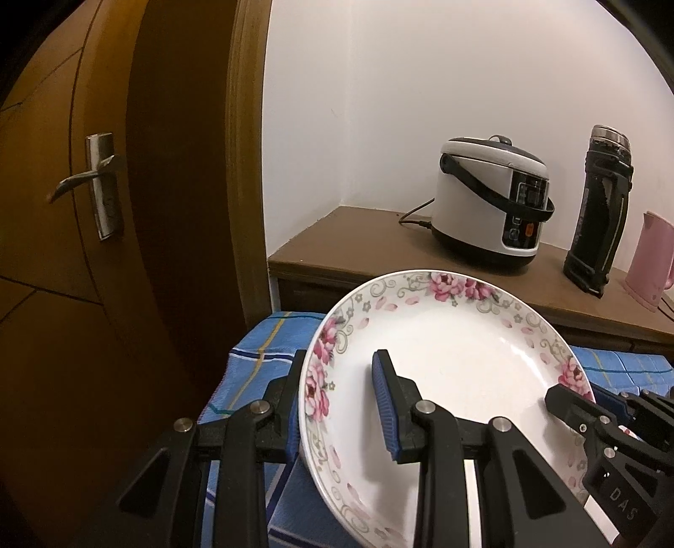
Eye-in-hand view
(1) What's the distance from my viewpoint to pixel (378,332), in meters? Just the number.
Solution: 0.140
(2) Is pixel (280,485) or is pixel (276,176) the farther one from the camera?
Solution: pixel (276,176)
(3) How far off is pixel (483,291) from whoever took this picture, in meters? Just the number.
Solution: 0.159
